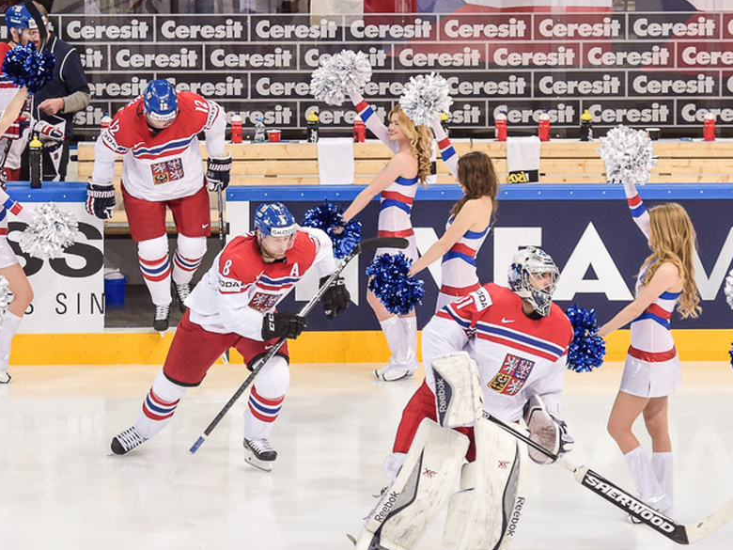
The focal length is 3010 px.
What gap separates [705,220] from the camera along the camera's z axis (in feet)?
71.6

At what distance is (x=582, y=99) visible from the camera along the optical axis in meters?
26.6

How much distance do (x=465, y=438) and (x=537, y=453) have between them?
26.5 inches

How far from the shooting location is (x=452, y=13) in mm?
26491

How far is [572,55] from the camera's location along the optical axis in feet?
87.1

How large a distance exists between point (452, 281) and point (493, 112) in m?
6.65

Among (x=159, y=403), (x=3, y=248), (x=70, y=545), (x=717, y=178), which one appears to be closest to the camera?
(x=70, y=545)

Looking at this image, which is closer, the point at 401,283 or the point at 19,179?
the point at 401,283

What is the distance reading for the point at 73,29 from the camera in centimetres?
2556

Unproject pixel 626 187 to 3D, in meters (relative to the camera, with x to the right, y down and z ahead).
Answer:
(1.38, -0.46, 16.03)

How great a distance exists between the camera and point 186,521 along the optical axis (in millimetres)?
14688

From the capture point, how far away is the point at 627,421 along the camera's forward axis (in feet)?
46.8

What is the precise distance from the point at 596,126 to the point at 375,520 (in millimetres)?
14421

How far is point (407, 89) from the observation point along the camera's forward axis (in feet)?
65.5

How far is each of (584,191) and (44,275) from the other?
12.9 ft

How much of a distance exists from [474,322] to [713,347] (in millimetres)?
9595

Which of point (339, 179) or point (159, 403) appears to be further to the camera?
point (339, 179)

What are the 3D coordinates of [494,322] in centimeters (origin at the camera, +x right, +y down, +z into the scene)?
(54, 20, 1279)

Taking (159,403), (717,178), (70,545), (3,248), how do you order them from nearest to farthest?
1. (70,545)
2. (159,403)
3. (3,248)
4. (717,178)

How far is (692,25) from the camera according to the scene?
1047 inches

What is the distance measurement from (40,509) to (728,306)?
27.0 ft

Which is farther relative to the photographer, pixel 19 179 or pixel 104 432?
pixel 19 179

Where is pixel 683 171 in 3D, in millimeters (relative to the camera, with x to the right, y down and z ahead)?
(2744, -895, 26114)
